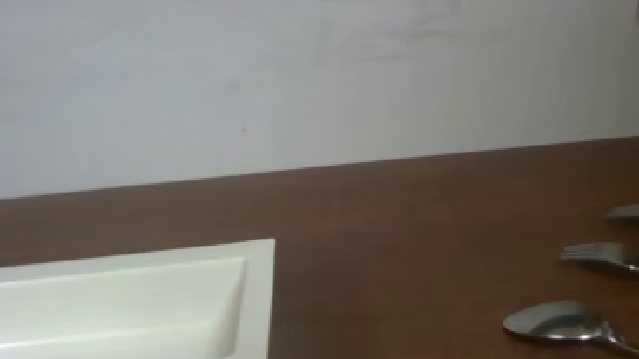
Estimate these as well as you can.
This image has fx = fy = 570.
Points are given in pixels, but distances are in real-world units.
range the spot at pixel <316, 276> to the spot at pixel <18, 70>: 376 millimetres
the spot at pixel <54, 143> → the spot at pixel <538, 121> length: 522 millimetres
deeper of the spot at pixel <316, 276> and the spot at pixel <54, 143>: the spot at pixel <54, 143>
the spot at pixel <538, 121> range from camera: 618 millimetres
camera-to-spot at pixel <18, 70> distance: 580 millimetres
est. distance the spot at pixel <14, 169> to the spot at pixel <380, 147>: 394 millimetres
